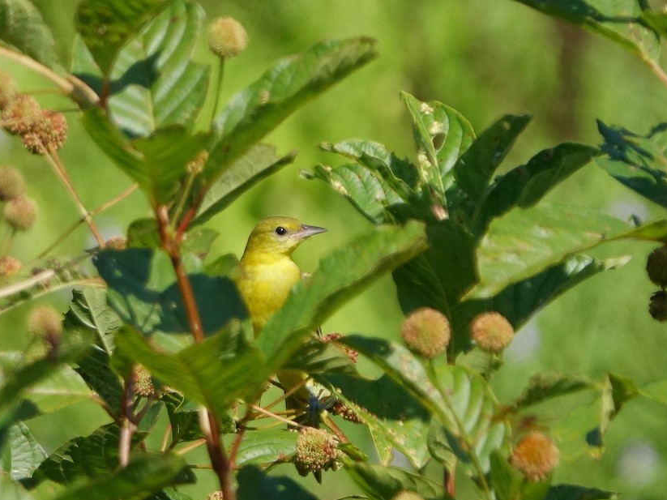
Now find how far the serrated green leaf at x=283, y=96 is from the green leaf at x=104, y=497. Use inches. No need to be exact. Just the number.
8
